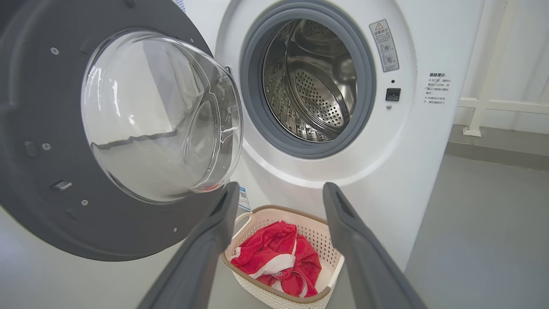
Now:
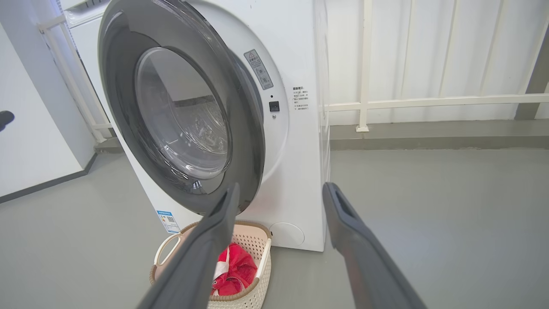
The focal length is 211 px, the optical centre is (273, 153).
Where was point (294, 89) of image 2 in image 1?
[431, 75]
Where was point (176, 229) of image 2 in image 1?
[246, 205]
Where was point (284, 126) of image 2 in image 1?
[400, 120]
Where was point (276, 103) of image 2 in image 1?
[397, 90]
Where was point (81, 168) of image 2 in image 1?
[172, 129]
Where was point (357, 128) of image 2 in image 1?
[466, 131]
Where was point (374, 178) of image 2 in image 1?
[479, 197]
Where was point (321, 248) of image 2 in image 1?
[403, 267]
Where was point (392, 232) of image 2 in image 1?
[498, 271]
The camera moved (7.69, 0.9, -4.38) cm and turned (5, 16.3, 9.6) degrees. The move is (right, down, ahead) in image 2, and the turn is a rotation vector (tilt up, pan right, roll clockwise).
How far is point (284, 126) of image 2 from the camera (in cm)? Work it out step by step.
In image 1: (400, 120)
Lens distortion: small
Without the rotation = (400, 120) rotated by (-5, -16.3, -9.6) degrees = (323, 128)
Parallax in x = 323 - 284 = 39 px
Pixels from centre = 323 - 273 = 50 px
Depth = (focal length * move right - pixels from centre * move ahead) / parallax = (211 * 7.69 - 50 * (-4.38)) / 39 = (1622.59 - (-219)) / 39 = 1841.59 / 39 = 47.2 cm
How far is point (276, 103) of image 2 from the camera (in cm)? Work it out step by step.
In image 1: (397, 90)
Lens distortion: small
Without the rotation = (397, 90) rotated by (-5, -16.3, -9.6) degrees = (316, 103)
Parallax in x = 316 - 276 = 40 px
Pixels from centre = 316 - 273 = 43 px
Depth = (focal length * move right - pixels from centre * move ahead) / parallax = (211 * 7.69 - 43 * (-4.38)) / 40 = (1622.59 - (-188.34)) / 40 = 1810.93 / 40 = 45.3 cm
